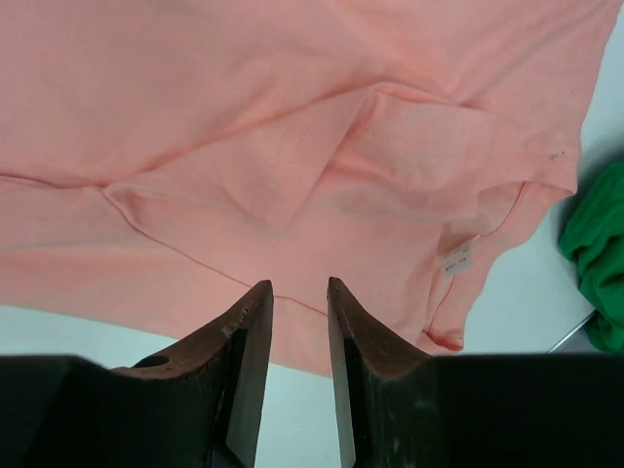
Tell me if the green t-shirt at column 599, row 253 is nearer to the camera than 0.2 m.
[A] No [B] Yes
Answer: A
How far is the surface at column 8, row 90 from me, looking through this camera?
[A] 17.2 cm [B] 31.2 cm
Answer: A
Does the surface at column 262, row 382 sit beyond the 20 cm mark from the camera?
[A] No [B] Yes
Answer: A
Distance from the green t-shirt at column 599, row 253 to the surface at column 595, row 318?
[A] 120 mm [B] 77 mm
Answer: A
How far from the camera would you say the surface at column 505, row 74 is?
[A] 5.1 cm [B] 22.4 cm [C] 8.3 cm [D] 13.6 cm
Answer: B
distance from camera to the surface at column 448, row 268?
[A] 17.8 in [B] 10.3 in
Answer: B
